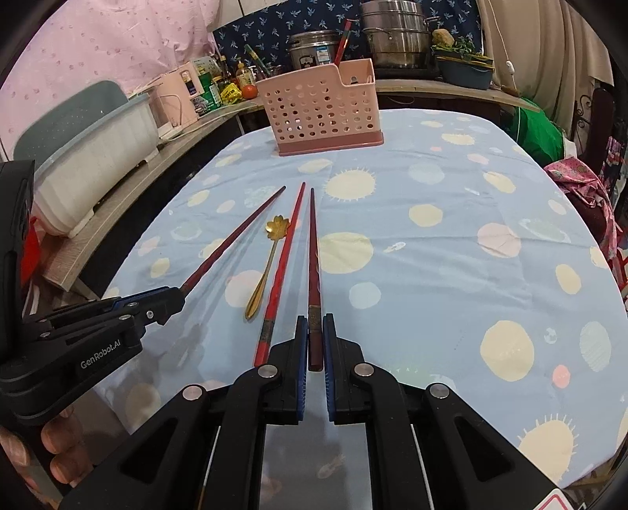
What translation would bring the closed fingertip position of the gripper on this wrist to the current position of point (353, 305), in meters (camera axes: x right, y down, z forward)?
(0.027, -0.005, 0.051)

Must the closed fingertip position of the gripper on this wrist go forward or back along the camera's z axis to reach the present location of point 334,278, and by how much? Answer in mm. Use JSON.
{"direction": "forward", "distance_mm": 72}

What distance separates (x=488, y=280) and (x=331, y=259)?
13.8 centimetres

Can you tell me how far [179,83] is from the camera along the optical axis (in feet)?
1.934

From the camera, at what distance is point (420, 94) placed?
61.4 centimetres

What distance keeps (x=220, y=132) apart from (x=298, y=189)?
61.5 cm

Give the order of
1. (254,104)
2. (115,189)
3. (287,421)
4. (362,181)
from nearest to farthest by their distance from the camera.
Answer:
(287,421) → (362,181) → (115,189) → (254,104)

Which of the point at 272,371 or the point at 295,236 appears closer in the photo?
the point at 272,371

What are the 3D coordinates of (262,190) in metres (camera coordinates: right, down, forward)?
(-0.076, -0.104, 0.331)

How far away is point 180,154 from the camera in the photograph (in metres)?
0.460

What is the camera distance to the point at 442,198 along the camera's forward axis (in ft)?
0.766

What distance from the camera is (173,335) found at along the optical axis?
19.8cm

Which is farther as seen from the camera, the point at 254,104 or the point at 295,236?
the point at 254,104

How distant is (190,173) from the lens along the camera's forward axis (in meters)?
0.674

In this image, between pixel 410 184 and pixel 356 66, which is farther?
pixel 356 66

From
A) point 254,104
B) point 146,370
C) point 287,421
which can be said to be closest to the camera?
point 287,421

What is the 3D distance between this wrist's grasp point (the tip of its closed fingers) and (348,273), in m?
0.081

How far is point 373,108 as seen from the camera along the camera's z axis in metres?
0.312

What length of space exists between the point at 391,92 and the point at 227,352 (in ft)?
2.826

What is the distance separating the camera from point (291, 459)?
0.114m

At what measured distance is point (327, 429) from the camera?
4.89 inches

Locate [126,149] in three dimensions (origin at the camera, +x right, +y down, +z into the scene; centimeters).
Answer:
(-44.5, -26.7, 39.2)

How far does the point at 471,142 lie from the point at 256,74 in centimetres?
118.3

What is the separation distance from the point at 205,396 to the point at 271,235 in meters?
0.206

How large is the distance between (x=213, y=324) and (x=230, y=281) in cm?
4.8

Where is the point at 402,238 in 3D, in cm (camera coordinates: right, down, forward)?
(7.8, -2.3, 21.2)

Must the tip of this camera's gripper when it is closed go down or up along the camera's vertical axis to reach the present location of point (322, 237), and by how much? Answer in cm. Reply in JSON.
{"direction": "up", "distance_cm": 6.1}
